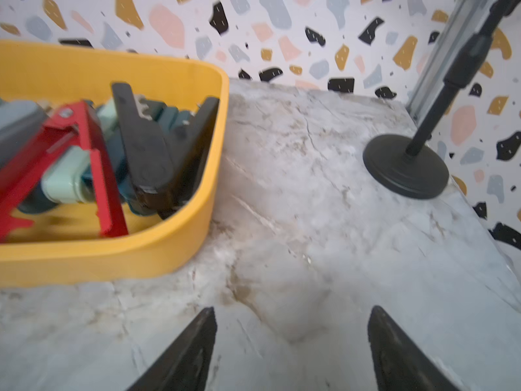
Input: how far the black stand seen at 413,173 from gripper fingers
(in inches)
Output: 9.9 in
